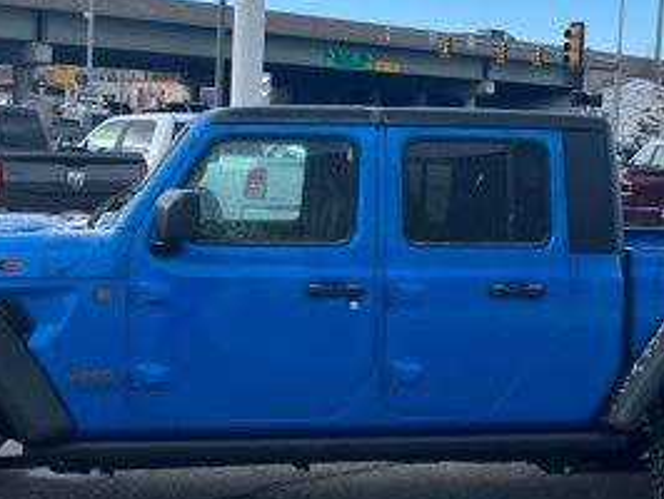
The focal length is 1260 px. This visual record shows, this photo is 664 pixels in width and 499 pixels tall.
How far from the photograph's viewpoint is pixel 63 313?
15.3 feet

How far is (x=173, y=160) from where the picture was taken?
4829 millimetres

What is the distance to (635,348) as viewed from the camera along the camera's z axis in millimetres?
4906

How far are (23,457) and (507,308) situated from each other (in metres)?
1.92

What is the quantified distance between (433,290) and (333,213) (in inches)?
19.1

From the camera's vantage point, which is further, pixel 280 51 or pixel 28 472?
pixel 280 51

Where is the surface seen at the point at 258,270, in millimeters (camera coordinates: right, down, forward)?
(-273, 76, 4735)

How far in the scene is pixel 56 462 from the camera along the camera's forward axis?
4.77m

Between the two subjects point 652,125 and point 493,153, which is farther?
point 652,125

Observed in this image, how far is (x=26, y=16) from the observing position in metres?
55.8

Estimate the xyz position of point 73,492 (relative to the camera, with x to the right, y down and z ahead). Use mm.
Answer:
(-1177, 1106, 5912)

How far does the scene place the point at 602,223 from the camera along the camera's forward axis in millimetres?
4923

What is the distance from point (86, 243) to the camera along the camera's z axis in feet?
15.4

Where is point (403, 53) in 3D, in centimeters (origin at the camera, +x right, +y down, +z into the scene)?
(384, -1056, 6711)

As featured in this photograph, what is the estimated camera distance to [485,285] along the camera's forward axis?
4.82m

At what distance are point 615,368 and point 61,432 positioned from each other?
211 cm

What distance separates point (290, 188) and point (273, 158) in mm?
135

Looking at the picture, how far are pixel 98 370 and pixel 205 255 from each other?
0.57 metres

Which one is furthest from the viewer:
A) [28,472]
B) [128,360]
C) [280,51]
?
[280,51]

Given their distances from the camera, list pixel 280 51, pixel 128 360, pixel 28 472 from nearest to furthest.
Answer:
pixel 128 360, pixel 28 472, pixel 280 51

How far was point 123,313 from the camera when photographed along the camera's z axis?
4.66 meters

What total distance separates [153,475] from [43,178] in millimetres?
6326

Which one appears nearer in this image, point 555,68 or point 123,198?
point 123,198
